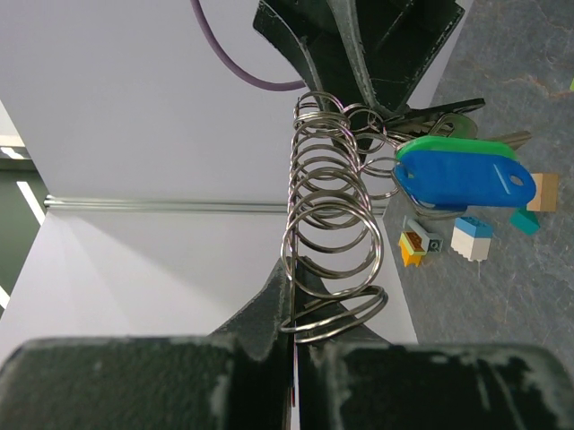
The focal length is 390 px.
Depth of the spot at (442, 323) from the viewer? No need to be exact. around 77 cm
Could you estimate how far the spot at (57, 70) is from the camera? No need to be exact. around 79 cm
quick q: the spot at (236, 34) under 180 cm from the cam? yes
What is the depth value of the spot at (132, 156)? No need to be exact. around 97 cm
Is the spot at (491, 262) or the spot at (107, 191) the nearer one? the spot at (491, 262)
